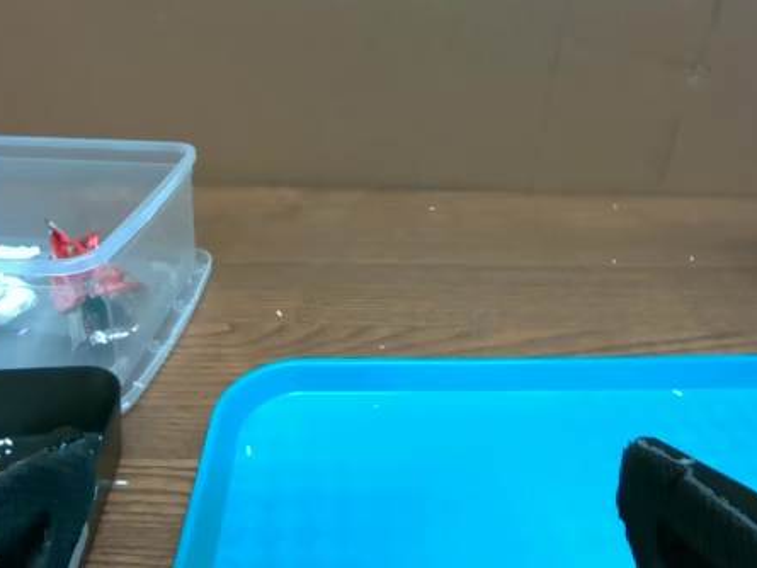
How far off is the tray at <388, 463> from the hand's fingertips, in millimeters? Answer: The fingertips are 212 mm from the tray at <388, 463>.
